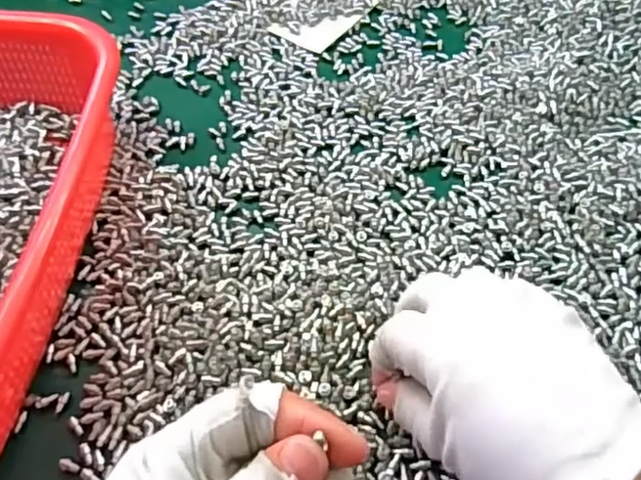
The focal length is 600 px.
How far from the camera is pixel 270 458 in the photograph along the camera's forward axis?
20.5cm

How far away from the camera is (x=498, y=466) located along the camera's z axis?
22.3 centimetres

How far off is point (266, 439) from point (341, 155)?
0.694ft

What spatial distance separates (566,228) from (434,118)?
0.377 feet

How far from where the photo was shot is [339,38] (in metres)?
0.449

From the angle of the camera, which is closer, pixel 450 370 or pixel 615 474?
pixel 615 474

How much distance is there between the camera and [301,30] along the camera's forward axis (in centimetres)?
45.1

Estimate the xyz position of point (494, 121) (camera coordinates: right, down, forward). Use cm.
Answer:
(11.8, -8.0, 38.7)

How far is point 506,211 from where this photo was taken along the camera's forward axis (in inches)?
13.90

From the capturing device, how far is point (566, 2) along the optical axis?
44.0cm

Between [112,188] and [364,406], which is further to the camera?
[112,188]

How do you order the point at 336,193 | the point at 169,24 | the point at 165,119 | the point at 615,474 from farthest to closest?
the point at 169,24 > the point at 165,119 > the point at 336,193 > the point at 615,474

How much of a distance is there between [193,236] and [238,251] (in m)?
0.029

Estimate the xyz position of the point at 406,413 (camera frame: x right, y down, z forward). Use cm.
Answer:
(3.9, 7.5, 27.0)

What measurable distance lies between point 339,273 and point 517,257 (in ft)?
0.336

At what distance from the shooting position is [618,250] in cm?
33.5

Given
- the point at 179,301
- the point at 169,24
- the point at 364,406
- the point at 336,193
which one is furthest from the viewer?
the point at 169,24

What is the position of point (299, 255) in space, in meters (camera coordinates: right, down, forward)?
(-0.010, 0.008, 0.344)

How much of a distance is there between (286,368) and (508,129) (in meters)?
0.212

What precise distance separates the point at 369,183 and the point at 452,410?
0.171 metres

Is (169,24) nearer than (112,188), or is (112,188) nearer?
(112,188)

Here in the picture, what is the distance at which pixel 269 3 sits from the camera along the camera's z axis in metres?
0.461

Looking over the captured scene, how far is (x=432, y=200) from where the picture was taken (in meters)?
0.362
